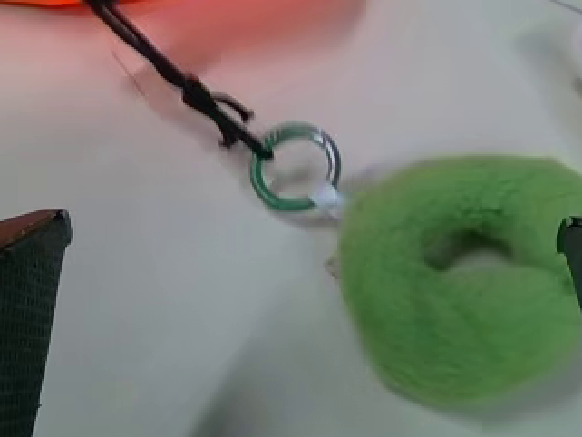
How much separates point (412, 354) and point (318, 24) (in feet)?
0.456

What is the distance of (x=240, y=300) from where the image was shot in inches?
6.27

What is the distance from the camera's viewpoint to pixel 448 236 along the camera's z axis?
0.171 metres

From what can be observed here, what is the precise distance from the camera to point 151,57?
0.202 metres

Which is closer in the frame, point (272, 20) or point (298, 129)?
point (298, 129)

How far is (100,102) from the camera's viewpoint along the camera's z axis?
19.8cm

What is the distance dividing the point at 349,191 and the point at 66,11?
0.114 m

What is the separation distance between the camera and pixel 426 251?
0.540ft

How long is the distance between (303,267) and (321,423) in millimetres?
40

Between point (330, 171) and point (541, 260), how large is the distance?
0.057 meters

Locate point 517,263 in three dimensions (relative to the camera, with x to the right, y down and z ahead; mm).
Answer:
(52, 10, 170)

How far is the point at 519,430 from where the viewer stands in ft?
0.480

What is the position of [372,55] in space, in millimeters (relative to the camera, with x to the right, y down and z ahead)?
(27, -54, 239)

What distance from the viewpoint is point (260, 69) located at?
22.0 centimetres

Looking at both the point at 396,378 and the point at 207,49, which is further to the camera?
the point at 207,49

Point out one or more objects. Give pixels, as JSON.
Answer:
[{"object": "green ring", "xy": [291, 165]}]

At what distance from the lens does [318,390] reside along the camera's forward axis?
0.146 metres

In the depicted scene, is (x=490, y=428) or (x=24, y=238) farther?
(x=490, y=428)
